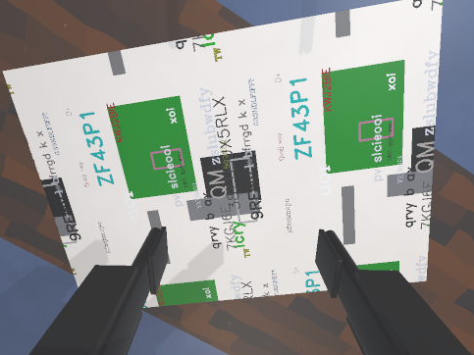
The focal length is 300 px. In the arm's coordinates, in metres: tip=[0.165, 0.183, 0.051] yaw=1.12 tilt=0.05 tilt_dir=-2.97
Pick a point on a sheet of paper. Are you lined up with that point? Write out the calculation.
Sheet of paper: pixel (244, 150)
Going straight down, the gripper lands at: (241, 188)
Offset right in the image ~ 0.001 m
Offset up in the image ~ 0.030 m
Image right, in the arm's axes = (cos(yaw), sin(yaw)) = (cos(1.12), sin(1.12)) = (0.436, 0.900)
Image up, in the arm's axes = (-sin(yaw), cos(yaw)) = (-0.900, 0.436)
Move = offset right * image right + offset up * image up = 0.001 * (0.436, 0.900) + 0.030 * (-0.900, 0.436) = (-0.027, 0.014) m
Target = tip + move = (0.165, 0.183) + (-0.027, 0.014) = (0.138, 0.197) m
Distance to move = sqrt((-0.027)**2 + 0.014**2) = 0.030 m
Lined up (within 0.02 m)? 0.030 >= 0.02, so no
